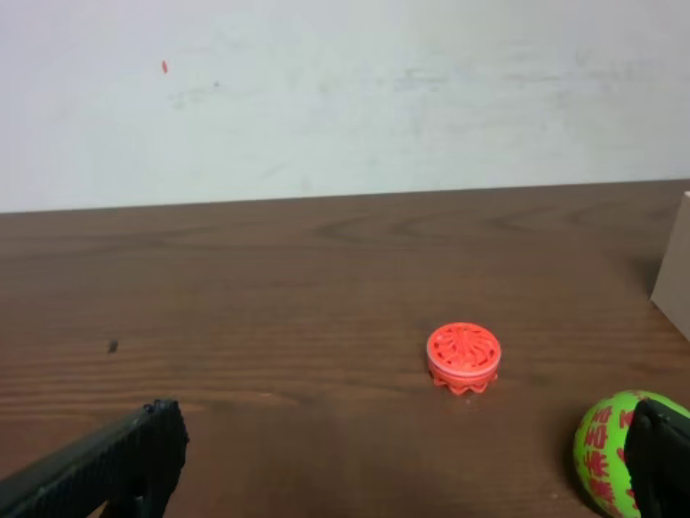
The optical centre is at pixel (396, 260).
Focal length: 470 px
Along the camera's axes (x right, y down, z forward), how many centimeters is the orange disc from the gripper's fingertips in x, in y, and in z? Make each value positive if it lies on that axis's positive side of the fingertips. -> [4.6, 2.7, 23.7]
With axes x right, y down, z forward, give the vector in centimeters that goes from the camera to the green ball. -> [10.2, 8.5, 23.2]
